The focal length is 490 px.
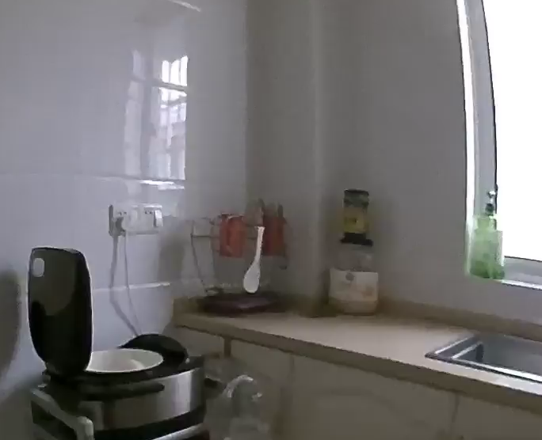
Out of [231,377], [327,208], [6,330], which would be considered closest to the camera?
[6,330]

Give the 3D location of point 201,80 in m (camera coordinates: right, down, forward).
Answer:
(-0.211, -0.462, 1.613)

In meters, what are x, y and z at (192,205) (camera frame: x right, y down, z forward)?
(-0.237, -0.048, 1.569)

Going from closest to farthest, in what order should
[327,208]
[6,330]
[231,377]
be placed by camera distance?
1. [6,330]
2. [231,377]
3. [327,208]

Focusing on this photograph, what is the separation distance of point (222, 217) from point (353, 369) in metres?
0.611

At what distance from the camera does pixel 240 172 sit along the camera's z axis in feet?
5.694

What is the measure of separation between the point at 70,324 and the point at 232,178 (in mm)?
867

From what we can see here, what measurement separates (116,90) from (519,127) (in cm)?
125.3

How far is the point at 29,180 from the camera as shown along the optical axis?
115.2 centimetres

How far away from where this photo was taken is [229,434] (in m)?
1.064

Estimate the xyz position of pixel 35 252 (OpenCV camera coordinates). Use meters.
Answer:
(-0.518, 0.053, 1.050)

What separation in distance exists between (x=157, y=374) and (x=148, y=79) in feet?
2.822

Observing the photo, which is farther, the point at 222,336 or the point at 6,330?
the point at 222,336

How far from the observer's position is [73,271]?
0.952m

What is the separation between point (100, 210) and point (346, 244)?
2.587 ft

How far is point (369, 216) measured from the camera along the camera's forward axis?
1710 millimetres

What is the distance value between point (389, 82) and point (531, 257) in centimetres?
74.0

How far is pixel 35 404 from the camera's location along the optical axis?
3.557 ft

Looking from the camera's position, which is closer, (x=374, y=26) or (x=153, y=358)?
(x=153, y=358)

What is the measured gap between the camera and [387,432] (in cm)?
103.6

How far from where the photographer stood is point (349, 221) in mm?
1660

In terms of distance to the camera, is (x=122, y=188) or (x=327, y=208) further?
(x=327, y=208)

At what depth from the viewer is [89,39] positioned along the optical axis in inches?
50.79
